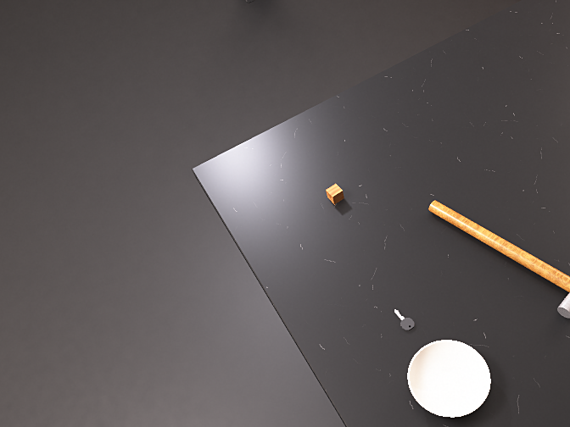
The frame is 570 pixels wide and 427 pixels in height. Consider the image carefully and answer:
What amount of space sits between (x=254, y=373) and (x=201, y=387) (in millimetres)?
167

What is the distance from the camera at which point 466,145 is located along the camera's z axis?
1.357 meters

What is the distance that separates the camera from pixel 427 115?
56.61 inches

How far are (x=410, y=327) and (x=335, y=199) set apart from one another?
337mm

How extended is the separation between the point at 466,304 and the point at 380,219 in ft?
0.851

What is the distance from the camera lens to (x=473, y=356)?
1037mm

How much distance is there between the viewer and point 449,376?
41.06 inches

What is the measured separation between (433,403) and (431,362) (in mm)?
74

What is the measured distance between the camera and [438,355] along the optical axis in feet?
3.486

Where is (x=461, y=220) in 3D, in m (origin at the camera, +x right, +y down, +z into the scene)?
(0.348, 0.014, 1.208)

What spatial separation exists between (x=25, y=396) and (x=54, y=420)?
15.4 centimetres

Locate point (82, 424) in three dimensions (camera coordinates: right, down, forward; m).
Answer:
(-0.616, 0.645, 1.915)

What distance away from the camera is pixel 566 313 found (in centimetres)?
105.5

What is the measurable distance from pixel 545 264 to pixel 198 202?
1.511 m

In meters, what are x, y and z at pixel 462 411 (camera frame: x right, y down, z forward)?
(0.288, 0.320, 0.988)

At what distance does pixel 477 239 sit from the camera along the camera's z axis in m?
1.203

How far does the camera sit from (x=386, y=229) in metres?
1.263

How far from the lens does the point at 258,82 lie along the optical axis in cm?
275.5
